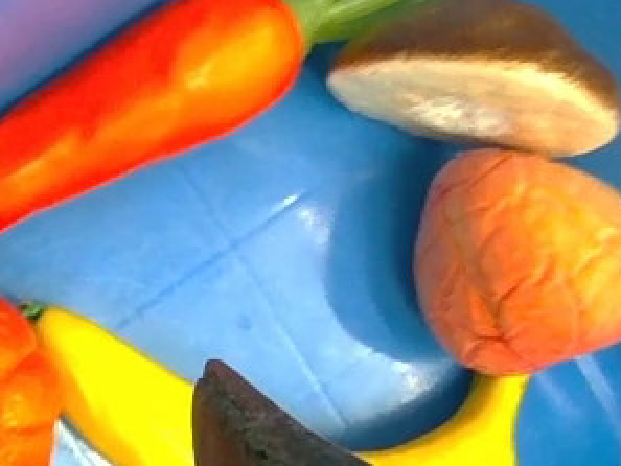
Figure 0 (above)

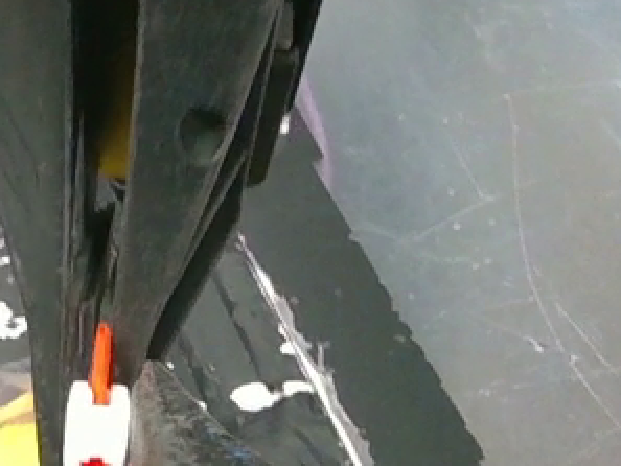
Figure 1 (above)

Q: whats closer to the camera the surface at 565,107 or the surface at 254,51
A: surface at 254,51
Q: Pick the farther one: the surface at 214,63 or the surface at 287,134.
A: surface at 287,134
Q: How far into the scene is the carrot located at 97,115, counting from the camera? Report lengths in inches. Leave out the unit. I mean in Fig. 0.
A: 9.3
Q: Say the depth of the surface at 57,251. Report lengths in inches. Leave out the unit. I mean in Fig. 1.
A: 6.0
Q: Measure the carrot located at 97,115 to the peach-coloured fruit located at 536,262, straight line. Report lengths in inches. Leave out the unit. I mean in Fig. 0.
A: 4.8
